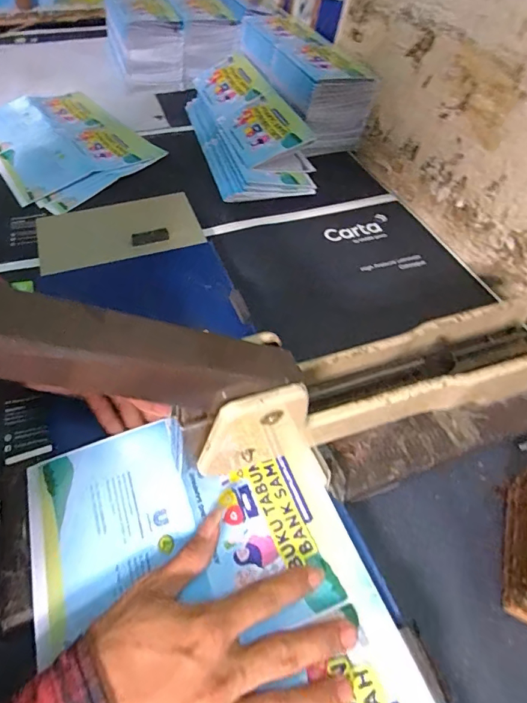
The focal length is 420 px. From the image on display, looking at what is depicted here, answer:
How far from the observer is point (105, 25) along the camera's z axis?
0.875 meters

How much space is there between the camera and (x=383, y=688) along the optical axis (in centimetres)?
31.6

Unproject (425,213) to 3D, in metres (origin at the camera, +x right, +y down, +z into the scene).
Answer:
(0.230, -0.210, 0.630)

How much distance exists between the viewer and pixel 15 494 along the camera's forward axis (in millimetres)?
329

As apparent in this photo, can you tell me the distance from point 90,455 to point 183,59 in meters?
0.775

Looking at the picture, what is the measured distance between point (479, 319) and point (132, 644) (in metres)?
0.358

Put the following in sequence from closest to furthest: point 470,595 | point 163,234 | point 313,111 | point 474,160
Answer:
point 470,595 → point 163,234 → point 474,160 → point 313,111

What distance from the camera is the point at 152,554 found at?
0.321m

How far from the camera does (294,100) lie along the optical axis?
24.50 inches

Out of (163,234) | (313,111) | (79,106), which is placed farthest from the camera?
(79,106)

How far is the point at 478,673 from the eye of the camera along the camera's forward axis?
356 mm

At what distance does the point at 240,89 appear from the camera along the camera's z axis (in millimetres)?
672

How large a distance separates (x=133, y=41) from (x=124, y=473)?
78.7 cm

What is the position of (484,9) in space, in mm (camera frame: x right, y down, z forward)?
(256, -402, 465)

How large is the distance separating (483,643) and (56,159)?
70.5 centimetres

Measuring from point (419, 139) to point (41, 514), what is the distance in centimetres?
64.5

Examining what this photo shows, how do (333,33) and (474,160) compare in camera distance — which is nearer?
(474,160)

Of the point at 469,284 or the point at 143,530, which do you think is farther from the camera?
the point at 469,284

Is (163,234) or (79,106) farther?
(79,106)

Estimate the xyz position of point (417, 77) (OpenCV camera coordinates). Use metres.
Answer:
(0.216, -0.394, 0.571)

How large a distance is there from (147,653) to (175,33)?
904mm

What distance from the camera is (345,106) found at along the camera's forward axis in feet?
2.057

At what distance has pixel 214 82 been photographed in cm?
70.0
